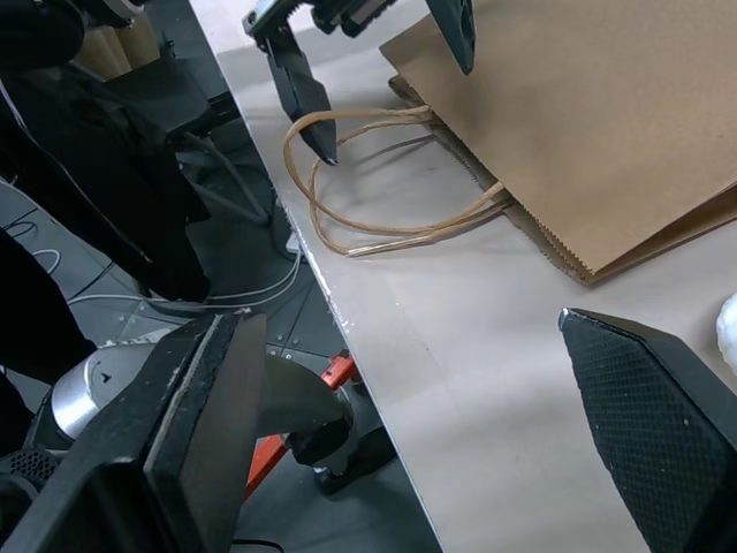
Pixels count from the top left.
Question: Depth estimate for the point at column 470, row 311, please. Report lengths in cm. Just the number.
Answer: 20.4

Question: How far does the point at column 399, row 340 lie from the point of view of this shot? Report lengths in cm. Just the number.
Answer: 20.4

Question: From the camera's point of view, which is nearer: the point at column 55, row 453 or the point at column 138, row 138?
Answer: point at column 55, row 453

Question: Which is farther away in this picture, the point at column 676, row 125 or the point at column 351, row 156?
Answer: point at column 351, row 156

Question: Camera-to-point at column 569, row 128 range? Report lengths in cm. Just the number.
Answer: 20.7

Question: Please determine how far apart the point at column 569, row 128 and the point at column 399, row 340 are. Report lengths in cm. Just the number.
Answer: 12.5

